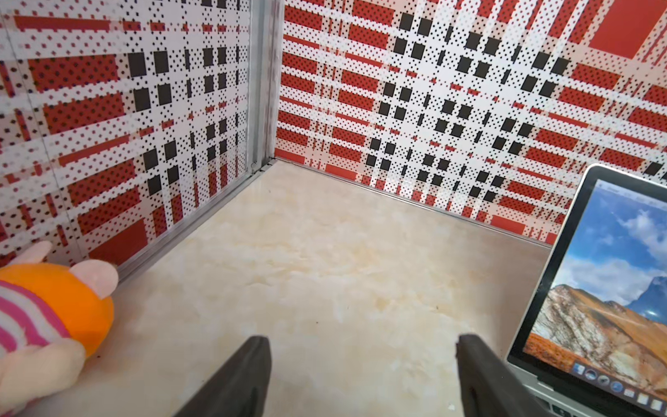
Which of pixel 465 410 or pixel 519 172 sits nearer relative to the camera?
pixel 465 410

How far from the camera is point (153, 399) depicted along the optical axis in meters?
0.224

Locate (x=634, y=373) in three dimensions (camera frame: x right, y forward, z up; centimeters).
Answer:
(27.7, 23.6, -14.2)

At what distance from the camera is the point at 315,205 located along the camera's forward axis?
46.9 centimetres

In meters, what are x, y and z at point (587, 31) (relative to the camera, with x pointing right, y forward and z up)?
(0.366, 0.355, 0.238)

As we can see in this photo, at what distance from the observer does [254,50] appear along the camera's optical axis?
1.580 feet

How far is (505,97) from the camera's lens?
431 millimetres

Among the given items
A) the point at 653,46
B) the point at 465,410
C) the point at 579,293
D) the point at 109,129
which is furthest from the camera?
the point at 653,46

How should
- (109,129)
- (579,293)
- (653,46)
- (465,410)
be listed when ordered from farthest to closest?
(653,46) → (109,129) → (579,293) → (465,410)

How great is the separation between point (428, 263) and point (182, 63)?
40.3cm

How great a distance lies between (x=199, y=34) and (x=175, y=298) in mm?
302

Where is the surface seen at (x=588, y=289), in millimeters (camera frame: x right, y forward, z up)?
(237, 240, -70)

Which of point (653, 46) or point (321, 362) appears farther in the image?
point (653, 46)

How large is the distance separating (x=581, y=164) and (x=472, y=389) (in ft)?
1.851

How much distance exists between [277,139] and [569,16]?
517 millimetres

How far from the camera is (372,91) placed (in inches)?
19.08

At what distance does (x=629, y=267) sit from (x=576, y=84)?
0.309m

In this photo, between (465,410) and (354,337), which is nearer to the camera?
(465,410)

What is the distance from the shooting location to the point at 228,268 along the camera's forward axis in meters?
0.331

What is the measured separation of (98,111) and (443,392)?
1.330 ft

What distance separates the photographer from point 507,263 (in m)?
0.432

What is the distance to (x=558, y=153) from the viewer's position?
455mm

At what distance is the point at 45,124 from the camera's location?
0.251 meters
